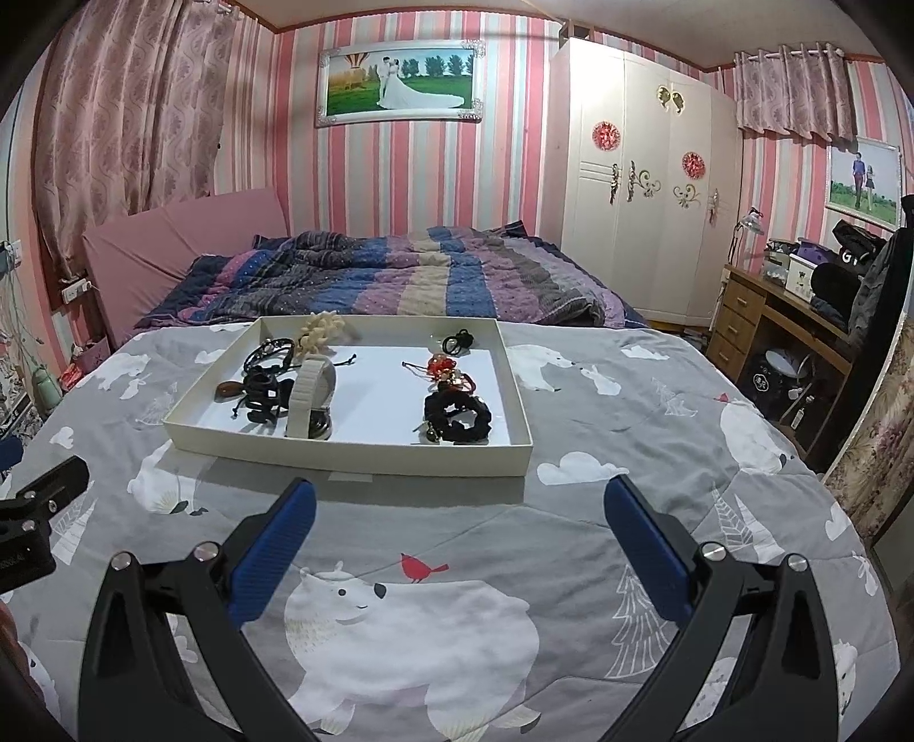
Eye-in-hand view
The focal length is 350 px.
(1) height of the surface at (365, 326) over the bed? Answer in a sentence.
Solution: It's 2.2 cm up.
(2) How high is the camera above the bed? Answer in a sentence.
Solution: The camera is at 20.6 cm.
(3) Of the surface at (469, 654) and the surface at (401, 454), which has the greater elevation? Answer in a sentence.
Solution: It's the surface at (401, 454).
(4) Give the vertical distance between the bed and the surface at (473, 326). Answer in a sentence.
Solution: It's 2.3 cm up.
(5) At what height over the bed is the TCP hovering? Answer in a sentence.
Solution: I'd estimate 10.7 cm.
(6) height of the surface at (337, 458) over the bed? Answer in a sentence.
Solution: Its height is 1.6 cm.
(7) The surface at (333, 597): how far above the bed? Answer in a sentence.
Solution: It's 0.0 cm up.
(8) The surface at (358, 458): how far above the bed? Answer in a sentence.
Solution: Its height is 1.8 cm.
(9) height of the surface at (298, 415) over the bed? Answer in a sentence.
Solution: It's 2.9 cm up.
